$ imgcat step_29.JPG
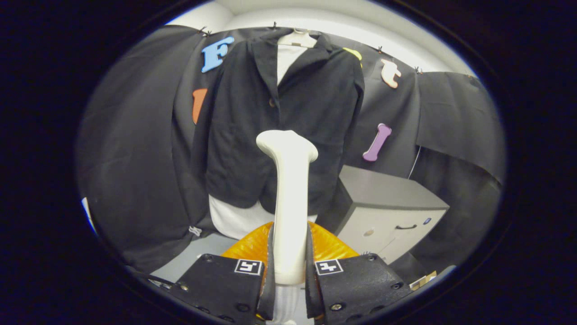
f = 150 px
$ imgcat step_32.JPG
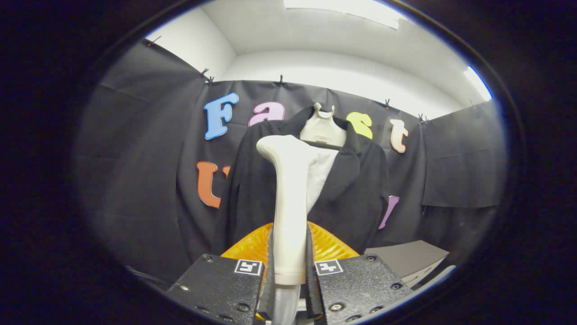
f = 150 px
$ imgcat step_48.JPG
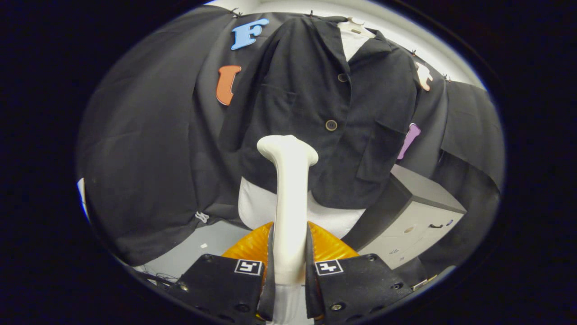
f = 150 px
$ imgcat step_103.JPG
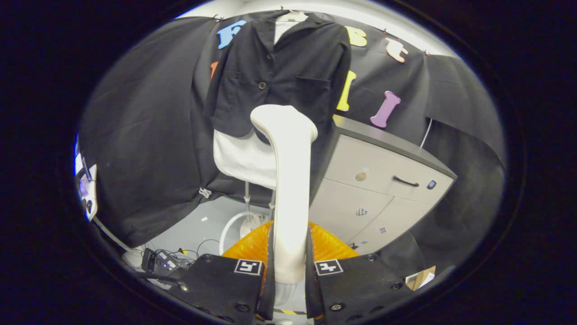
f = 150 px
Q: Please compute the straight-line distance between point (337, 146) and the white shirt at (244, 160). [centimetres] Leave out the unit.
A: 29.4
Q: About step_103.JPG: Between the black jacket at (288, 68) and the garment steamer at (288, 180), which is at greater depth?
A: black jacket
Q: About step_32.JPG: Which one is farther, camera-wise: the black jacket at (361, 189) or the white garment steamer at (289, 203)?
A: black jacket
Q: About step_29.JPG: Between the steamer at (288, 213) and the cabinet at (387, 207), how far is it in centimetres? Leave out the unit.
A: 30.2
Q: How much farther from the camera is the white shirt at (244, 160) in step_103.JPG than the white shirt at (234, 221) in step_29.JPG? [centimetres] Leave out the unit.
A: 8.4
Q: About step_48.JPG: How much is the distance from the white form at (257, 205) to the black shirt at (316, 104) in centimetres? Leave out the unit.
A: 28.0
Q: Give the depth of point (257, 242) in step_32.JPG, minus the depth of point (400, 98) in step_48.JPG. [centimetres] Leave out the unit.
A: -13.1
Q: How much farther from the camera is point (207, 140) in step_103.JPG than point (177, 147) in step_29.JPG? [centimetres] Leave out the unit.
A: 30.2
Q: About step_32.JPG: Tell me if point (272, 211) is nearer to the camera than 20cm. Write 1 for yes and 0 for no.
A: 0
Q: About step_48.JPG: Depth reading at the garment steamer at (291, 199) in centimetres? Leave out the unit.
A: 12.2
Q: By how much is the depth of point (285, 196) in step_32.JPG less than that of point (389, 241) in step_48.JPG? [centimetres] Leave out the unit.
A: 16.0
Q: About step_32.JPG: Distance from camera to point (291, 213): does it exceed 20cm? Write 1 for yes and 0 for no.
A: 0
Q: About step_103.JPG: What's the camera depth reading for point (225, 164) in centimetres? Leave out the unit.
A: 47.1
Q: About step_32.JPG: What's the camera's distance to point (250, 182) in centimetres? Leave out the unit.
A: 29.7
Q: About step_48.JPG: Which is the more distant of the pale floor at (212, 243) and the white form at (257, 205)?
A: pale floor
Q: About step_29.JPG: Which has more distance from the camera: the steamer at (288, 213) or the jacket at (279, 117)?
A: jacket
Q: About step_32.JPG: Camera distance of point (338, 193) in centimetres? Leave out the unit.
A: 27.2
